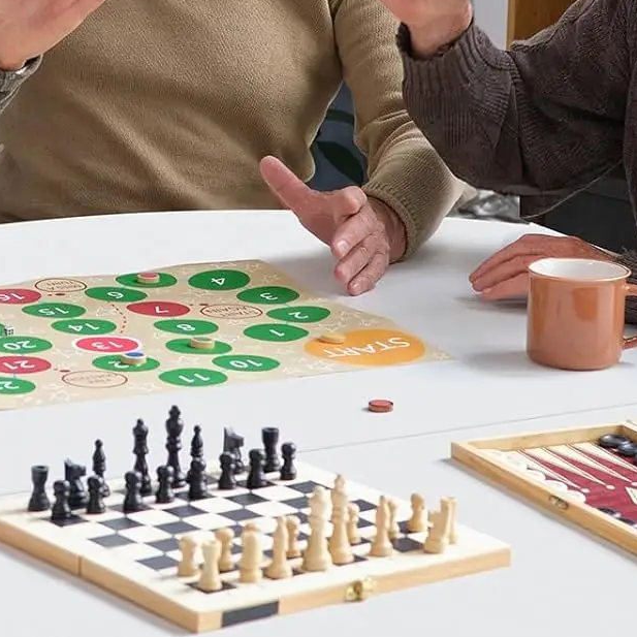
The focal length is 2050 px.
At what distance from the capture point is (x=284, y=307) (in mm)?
1866

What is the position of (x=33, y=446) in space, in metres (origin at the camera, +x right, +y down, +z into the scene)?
(-0.21, 0.09, 1.49)

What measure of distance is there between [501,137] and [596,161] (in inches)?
4.6

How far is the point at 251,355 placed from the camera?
1.72 metres

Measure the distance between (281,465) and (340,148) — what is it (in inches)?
106

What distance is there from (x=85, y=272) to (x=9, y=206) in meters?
0.59

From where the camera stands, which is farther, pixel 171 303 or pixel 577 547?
pixel 171 303

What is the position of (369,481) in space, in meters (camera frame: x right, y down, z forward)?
(0.04, 0.11, 1.44)

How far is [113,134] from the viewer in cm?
246

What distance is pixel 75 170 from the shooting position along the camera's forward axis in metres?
2.48

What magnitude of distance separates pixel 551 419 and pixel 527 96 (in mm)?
664

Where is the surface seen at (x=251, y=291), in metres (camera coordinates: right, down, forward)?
(-0.06, -0.03, 1.91)

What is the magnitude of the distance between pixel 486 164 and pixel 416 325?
1.23ft

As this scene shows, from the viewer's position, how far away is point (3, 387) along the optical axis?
5.28ft

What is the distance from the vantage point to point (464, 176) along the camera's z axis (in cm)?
217

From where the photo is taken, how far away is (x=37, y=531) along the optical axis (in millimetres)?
1310

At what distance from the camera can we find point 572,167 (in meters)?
2.19

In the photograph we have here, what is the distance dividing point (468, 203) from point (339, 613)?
2717 millimetres

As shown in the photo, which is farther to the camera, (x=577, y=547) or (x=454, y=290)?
(x=454, y=290)

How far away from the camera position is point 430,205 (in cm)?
208
